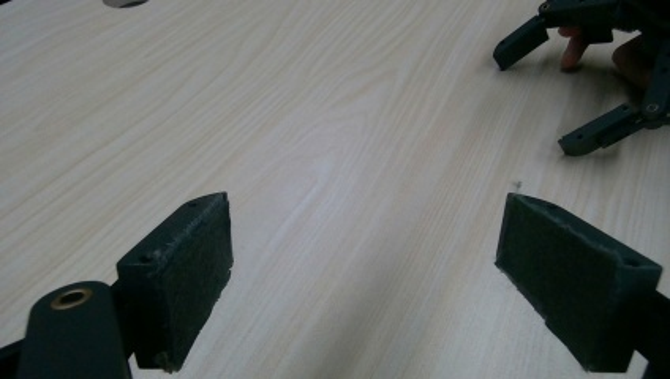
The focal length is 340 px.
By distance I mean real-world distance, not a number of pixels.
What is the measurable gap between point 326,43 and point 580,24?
19.7cm

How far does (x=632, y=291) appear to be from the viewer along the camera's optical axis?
6.3 centimetres

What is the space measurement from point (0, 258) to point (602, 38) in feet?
1.41

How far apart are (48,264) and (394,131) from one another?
0.728 feet

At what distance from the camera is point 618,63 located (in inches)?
10.90

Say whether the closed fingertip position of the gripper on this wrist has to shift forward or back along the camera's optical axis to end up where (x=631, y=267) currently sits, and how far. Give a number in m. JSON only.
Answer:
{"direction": "back", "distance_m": 0.052}

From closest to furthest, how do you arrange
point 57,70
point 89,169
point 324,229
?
point 324,229 < point 89,169 < point 57,70

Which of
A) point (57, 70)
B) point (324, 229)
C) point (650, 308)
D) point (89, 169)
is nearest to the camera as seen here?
point (650, 308)

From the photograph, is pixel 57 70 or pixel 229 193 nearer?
pixel 229 193

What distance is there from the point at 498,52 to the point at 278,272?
0.24 m

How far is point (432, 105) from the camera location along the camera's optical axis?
261 millimetres

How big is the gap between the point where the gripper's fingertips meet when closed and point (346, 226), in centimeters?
8.8

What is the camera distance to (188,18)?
0.32 meters

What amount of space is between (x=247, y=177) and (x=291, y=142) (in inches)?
1.56

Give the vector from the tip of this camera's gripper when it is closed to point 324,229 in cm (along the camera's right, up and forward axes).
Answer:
(-1.6, -1.6, 8.6)

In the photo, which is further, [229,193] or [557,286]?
[229,193]

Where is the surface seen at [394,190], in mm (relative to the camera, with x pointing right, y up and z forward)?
(37, 0, 216)

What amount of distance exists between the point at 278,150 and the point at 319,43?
128 millimetres

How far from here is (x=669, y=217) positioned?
20.9cm

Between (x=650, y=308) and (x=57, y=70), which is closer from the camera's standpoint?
(x=650, y=308)

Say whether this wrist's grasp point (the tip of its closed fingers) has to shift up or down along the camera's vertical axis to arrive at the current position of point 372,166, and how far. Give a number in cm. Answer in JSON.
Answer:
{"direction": "up", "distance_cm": 2.3}

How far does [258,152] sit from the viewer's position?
0.759 ft

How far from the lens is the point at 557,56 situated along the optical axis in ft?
0.98

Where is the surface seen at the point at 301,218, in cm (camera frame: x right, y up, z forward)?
(-2.0, -1.7, 20.3)

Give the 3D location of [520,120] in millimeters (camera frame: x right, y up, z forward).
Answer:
(138, 51, 254)

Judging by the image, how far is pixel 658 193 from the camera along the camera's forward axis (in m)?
0.22

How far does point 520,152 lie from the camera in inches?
9.30
